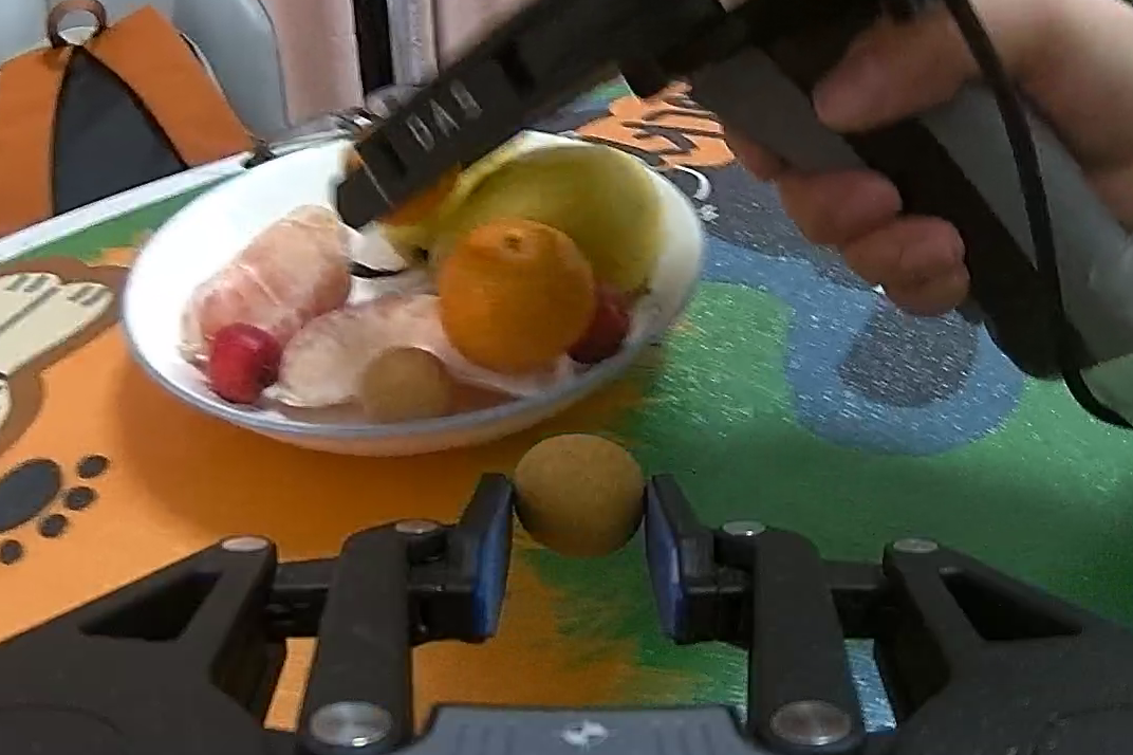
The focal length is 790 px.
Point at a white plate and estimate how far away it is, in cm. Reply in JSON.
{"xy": [211, 228], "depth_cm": 28.6}
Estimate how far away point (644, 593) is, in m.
0.189
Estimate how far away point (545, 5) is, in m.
0.132
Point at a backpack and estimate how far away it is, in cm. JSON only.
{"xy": [82, 118], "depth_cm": 56.9}
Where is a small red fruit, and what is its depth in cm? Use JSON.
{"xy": [241, 367], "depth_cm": 21.7}
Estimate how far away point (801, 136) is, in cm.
16.3
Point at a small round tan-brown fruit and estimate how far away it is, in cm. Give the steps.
Location: (576, 486)
Endpoints: (579, 434), (579, 556)
Size in the image = 556 - 434 = 122 px
Real size: about 2.5 cm
Depth = focal length * real size / size in the image = 790 * 2.5 / 122 = 16.2 cm
